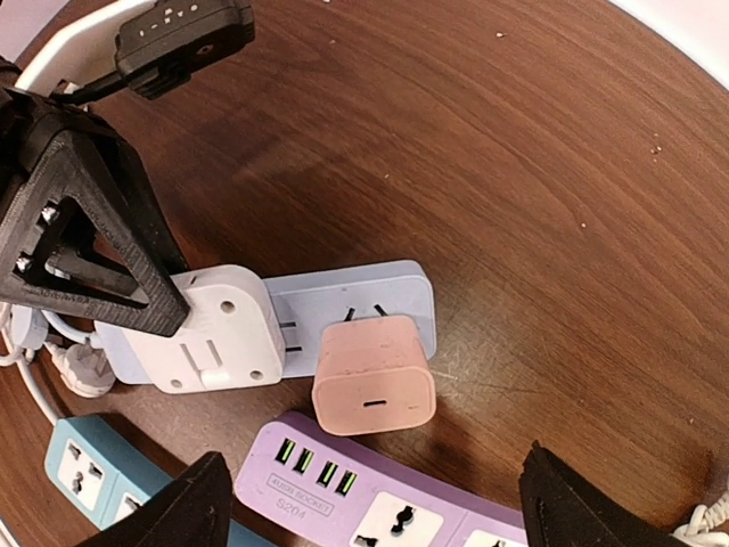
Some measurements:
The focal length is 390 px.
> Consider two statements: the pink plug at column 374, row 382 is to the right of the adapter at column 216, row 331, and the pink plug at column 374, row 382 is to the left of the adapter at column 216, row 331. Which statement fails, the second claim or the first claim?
the second claim
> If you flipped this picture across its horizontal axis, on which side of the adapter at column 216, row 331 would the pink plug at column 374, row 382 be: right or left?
right
